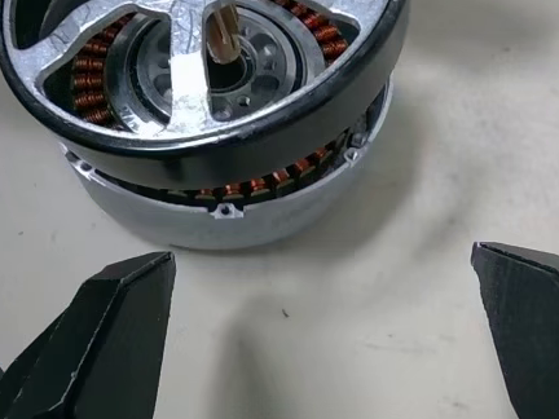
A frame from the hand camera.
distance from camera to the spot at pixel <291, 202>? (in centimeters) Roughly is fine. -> 12 centimeters
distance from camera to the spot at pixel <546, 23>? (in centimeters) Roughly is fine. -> 18 centimeters
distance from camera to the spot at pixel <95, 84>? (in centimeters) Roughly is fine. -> 12 centimeters
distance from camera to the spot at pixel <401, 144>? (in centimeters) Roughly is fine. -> 16 centimeters
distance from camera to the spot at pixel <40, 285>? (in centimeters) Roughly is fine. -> 13 centimeters
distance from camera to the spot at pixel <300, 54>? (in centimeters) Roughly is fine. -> 14 centimeters
